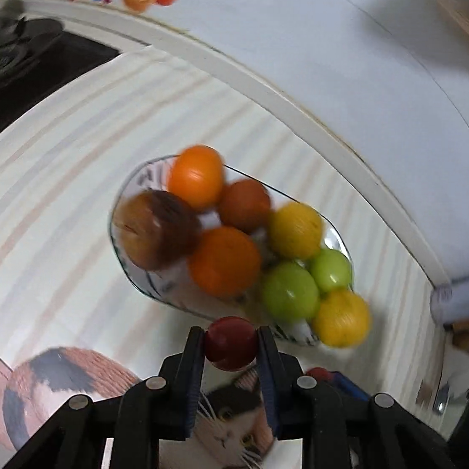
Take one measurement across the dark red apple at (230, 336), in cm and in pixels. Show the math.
Real size ≈ 2.6 cm
Edges: (230, 316), (230, 371)
Apparent size = 371 − 316 = 55 px
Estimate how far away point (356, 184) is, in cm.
38.5
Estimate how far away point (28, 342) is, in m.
0.18
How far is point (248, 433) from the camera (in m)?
0.23
